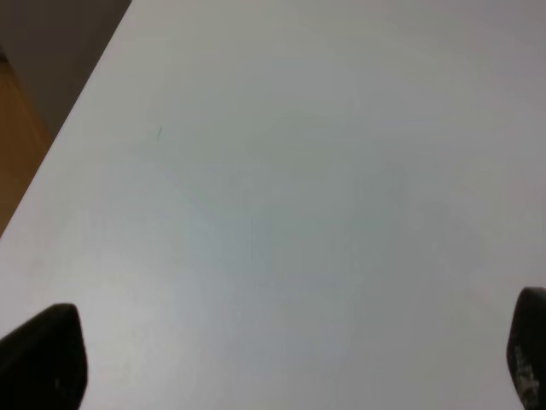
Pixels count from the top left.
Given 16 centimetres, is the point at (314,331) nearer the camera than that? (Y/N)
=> N.
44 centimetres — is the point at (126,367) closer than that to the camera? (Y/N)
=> Y.
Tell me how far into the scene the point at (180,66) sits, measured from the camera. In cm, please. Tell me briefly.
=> Somewhere near 39.2 centimetres.
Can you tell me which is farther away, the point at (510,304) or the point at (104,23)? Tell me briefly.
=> The point at (104,23), I'd say.
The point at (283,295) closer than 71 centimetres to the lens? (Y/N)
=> Y.
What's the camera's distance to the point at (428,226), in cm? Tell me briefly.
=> Around 33.6 centimetres.
